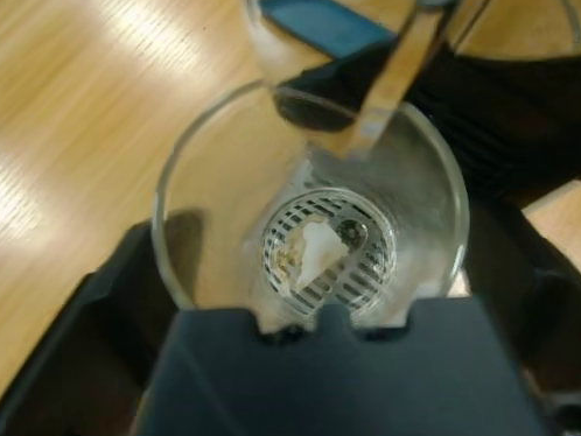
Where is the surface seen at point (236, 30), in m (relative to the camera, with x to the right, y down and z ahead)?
(-0.034, -0.119, 0.232)

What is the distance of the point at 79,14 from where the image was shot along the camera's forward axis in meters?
0.252

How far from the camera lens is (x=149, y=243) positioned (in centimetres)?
9.3

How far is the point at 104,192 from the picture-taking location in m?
0.211

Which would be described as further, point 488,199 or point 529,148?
point 488,199

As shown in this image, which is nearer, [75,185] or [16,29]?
[75,185]

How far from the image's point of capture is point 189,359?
0.167 ft

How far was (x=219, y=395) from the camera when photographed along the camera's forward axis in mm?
46

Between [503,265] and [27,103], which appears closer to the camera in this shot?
[503,265]

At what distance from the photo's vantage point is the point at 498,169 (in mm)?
79

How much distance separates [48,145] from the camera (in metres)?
0.225

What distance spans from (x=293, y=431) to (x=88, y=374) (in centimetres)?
5.0

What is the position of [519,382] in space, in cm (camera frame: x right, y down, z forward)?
(3.0, 2.2, 4.1)

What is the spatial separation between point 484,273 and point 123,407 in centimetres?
9.1

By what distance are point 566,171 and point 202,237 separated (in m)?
0.093

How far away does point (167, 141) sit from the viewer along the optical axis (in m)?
0.215

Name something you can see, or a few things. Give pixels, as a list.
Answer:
- clear glass (313,224)
